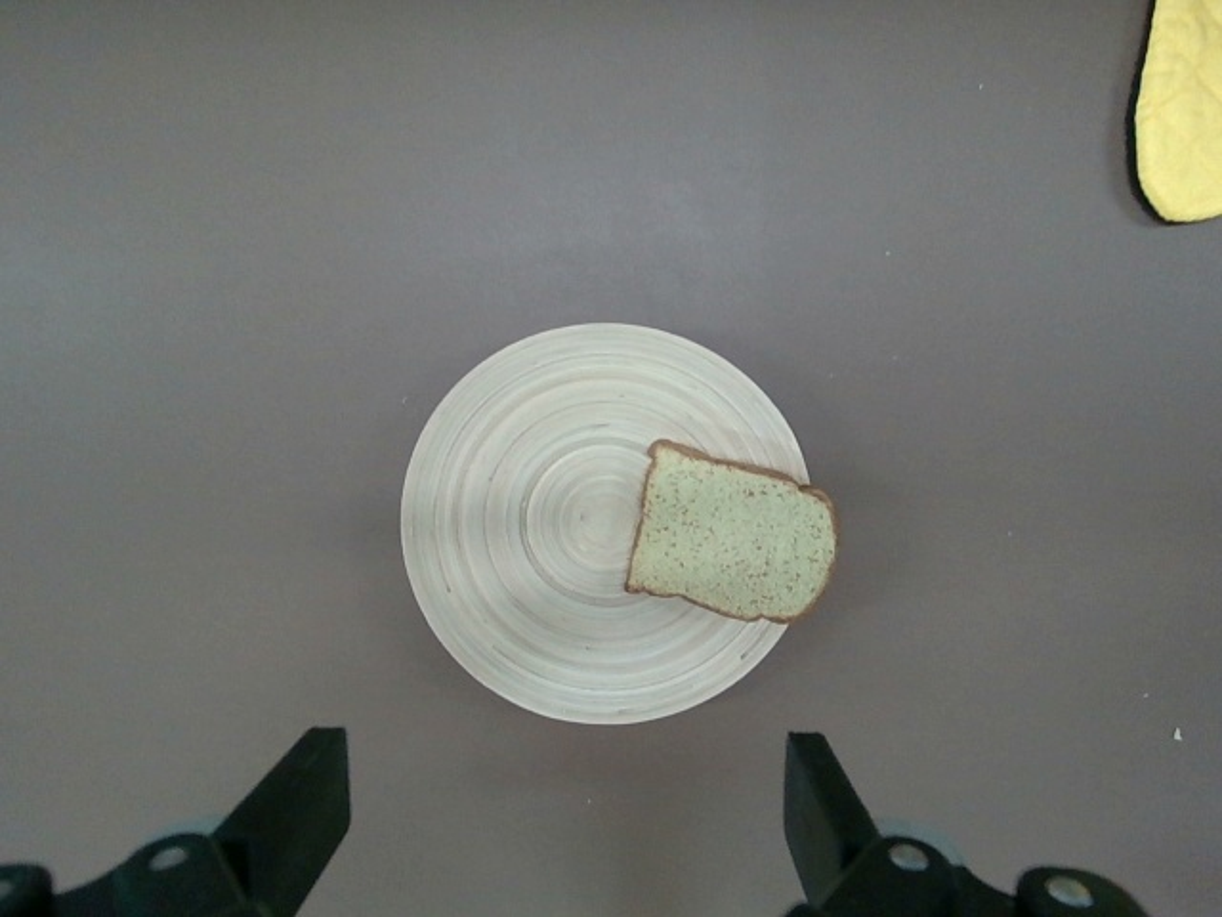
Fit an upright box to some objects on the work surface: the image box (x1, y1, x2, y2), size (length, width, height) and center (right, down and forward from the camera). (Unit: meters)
- white round plate: [401, 325, 808, 724]; [0.294, 0.276, 0.033]; [-0.013, 0.052, 0.552] m

